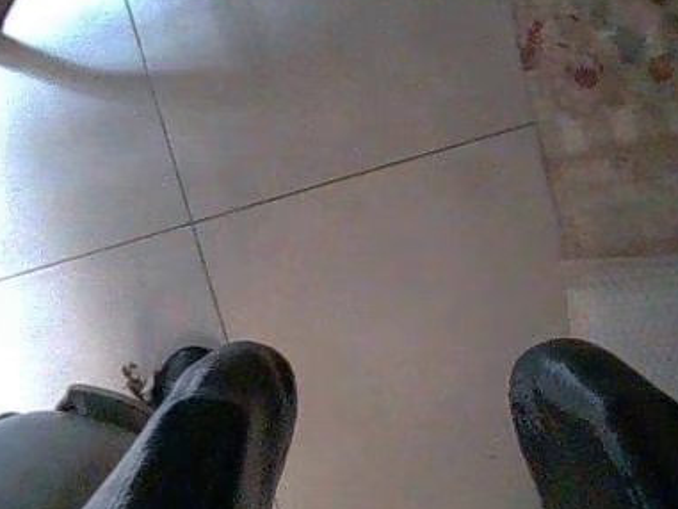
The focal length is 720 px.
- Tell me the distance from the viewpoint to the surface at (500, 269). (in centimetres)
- About 66.1 centimeters.
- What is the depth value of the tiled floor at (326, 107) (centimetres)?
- About 65.8 centimeters.
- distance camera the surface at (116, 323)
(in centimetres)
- About 63.7 centimeters.
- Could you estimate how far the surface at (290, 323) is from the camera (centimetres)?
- About 64.6 centimeters.
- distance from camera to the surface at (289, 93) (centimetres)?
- About 65.5 centimeters.
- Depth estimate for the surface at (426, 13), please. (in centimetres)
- About 67.0 centimeters.
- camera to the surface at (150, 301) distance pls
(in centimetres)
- About 64.0 centimeters.
